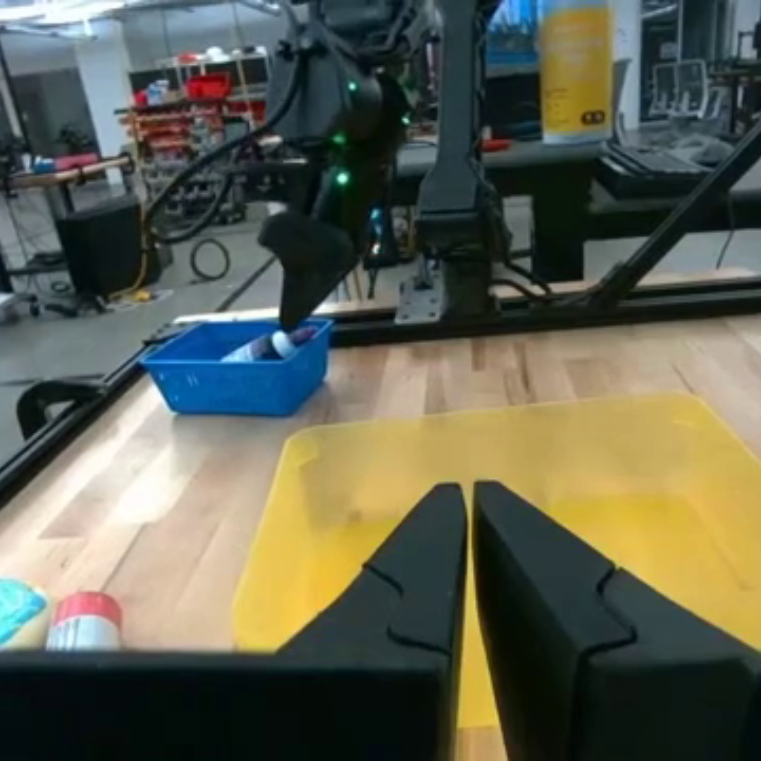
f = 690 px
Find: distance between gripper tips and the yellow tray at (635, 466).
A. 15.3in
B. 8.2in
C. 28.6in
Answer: A
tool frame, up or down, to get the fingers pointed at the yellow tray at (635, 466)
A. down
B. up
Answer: A
